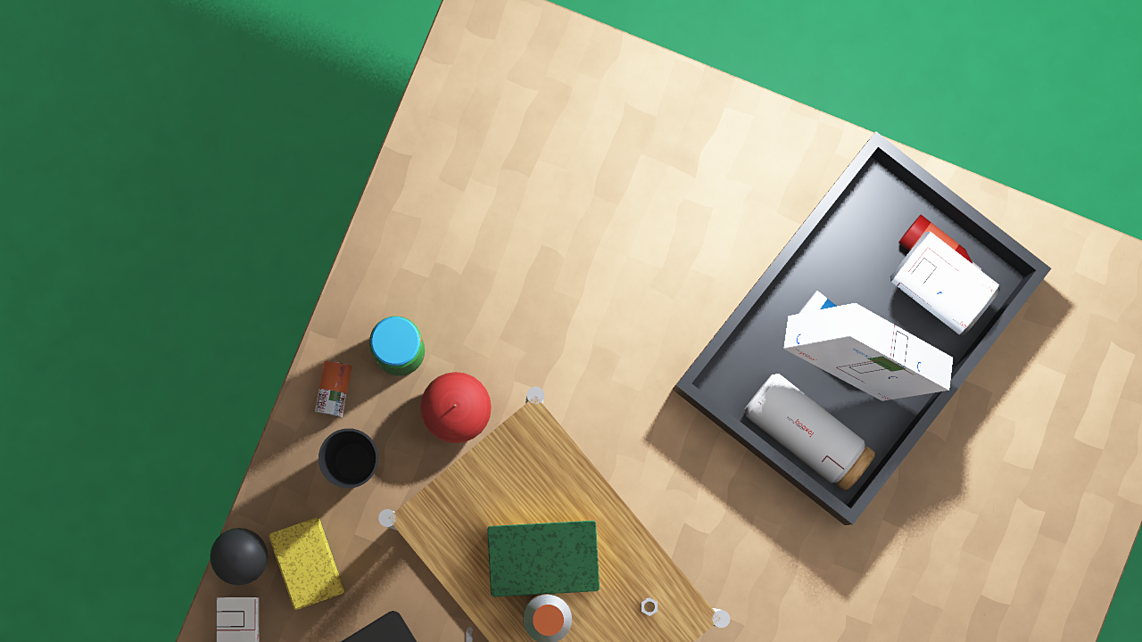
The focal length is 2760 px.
whats closer to the camera the can near 945,283 or the bottle near 547,618
Reply in plain English. Answer: Pretty sure it's the bottle.
Compare the depth of the spot at pixel 373,557 and the spot at pixel 642,623; which is closer to the camera? Reply in plain English. Answer: The spot at pixel 642,623.
What's the depth of the box near 868,352 in this frame, in meters? Reply in plain English. Answer: Around 3.08 metres.
In terms of distance to the camera, which is greater: the spot at pixel 282,367 or the sponge near 543,558? Reply in plain English. Answer: The spot at pixel 282,367, I'd say.
The spot at pixel 172,466 — depth, in meters? Reply in plain English. Answer: About 4.12 metres.
What's the distance from my viewpoint to the spot at pixel 848,427, in meters? Reply in plain English. Answer: That's 3.27 metres.
The spot at pixel 885,437 closer than 8 metres to the lens? Answer: Yes.
